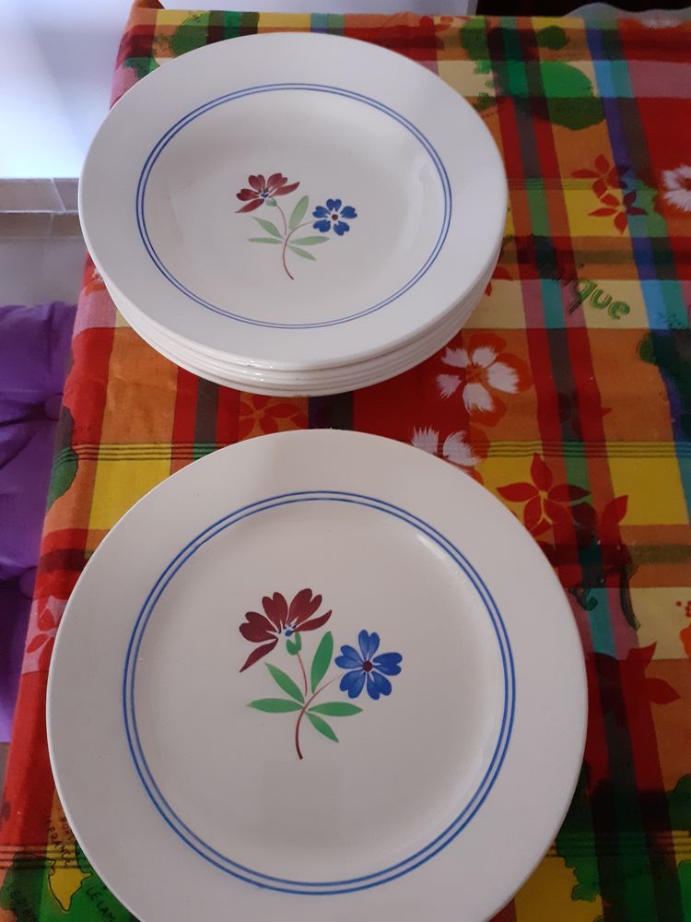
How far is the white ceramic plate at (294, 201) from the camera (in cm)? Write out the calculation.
Edges: (79, 201), (506, 201)
True size ≈ 24.6 cm
Size in pixels = 506 − 79 = 427 px
Focal length ≈ 720 px
Distance = focal length × true size ÷ size in pixels = 720 × 24.6 ÷ 427 = 41.5 cm
